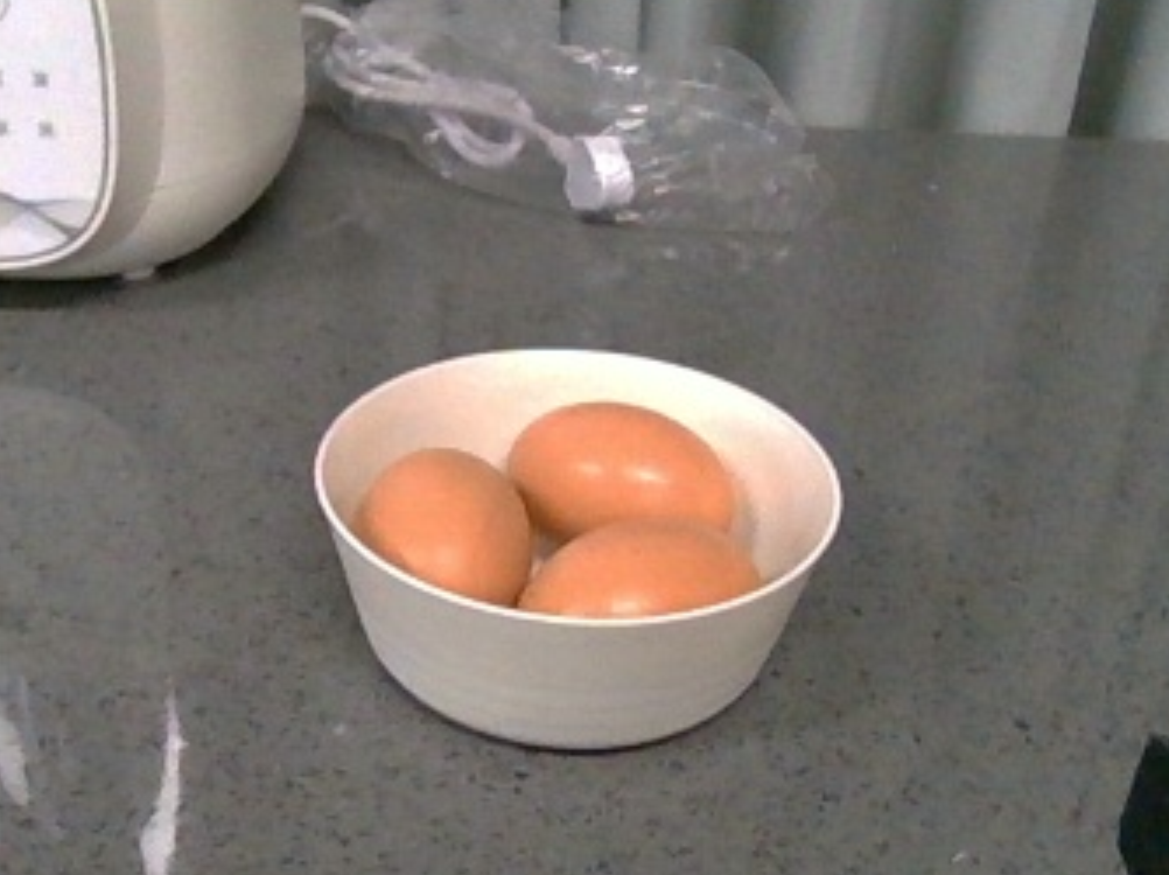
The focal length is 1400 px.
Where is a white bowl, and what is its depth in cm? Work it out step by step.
Position in the image: (551, 680)
Opposite edges: (337, 549), (824, 549)
Size in pixels = 824 - 337 = 487 px
Physical size ≈ 10.5 cm
Distance from the camera = focal length × physical size / size in pixels = 1400 × 10.5 / 487 = 30.2 cm
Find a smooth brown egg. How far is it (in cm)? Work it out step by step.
Position in the image: (442, 512)
Opposite edges: (376, 482), (529, 558)
Size in pixels = √((529 - 376)² + (558 - 482)²) = 171 px
Physical size ≈ 4.0 cm
Distance from the camera = focal length × physical size / size in pixels = 1400 × 4.0 / 171 = 32.7 cm
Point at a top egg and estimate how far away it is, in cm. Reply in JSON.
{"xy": [593, 467], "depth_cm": 33.9}
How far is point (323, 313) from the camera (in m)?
0.504
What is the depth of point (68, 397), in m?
0.446
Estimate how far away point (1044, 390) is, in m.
0.458
